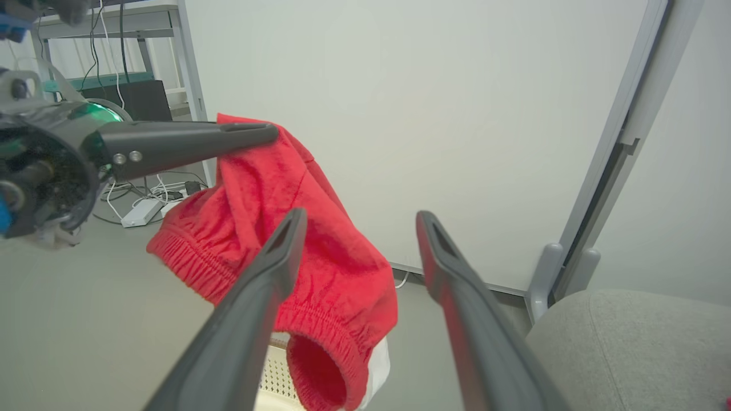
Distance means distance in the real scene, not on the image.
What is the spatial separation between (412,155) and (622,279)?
58.3 cm

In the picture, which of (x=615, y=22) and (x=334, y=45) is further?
(x=334, y=45)

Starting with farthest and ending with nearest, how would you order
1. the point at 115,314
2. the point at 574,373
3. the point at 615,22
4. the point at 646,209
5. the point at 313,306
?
the point at 115,314, the point at 646,209, the point at 615,22, the point at 574,373, the point at 313,306

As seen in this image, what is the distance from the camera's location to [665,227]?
552mm

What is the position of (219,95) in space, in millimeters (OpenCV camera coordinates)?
(-386, -293, 745)

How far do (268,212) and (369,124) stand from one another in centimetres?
54.4

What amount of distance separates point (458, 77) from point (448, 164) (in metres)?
0.185

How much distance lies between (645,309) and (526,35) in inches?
18.55

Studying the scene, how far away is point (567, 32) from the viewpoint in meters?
0.469

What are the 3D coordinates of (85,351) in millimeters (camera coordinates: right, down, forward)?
(-662, 356, 626)

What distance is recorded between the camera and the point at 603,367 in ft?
0.954

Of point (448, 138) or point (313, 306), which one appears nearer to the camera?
point (313, 306)

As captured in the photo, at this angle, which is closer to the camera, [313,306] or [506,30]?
[313,306]

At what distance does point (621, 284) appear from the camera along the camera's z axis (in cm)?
63.9

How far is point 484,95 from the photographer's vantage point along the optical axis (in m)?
0.555

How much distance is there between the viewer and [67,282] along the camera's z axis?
0.817m

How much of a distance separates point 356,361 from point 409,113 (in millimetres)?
560

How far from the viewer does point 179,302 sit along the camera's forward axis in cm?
77.1

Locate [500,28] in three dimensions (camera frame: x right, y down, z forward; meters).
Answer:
(0.252, -0.320, 0.497)

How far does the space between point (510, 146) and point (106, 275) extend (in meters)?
1.203

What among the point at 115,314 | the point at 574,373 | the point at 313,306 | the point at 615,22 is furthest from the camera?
the point at 115,314

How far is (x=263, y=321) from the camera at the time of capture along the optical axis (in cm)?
6.7

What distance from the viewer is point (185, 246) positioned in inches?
5.47
